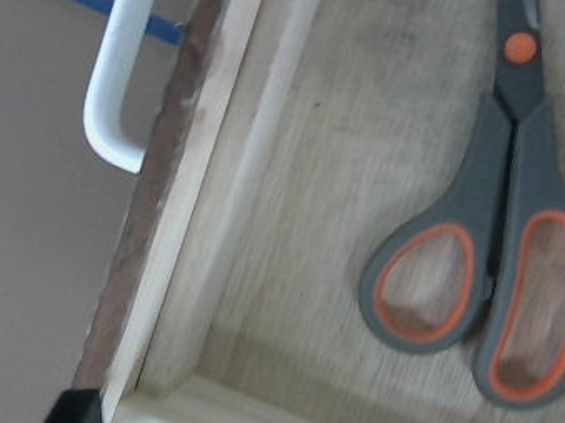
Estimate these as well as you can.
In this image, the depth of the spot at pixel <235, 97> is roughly 23.5 centimeters.
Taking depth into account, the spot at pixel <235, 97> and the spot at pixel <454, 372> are 12.5 centimeters apart.
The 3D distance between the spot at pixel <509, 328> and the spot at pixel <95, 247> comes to 21.3 centimeters.
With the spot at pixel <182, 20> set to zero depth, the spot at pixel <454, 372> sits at -10.7 centimeters.
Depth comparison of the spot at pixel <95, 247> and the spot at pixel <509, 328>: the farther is the spot at pixel <95, 247>.
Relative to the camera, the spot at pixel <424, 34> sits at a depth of 27.0 centimeters.
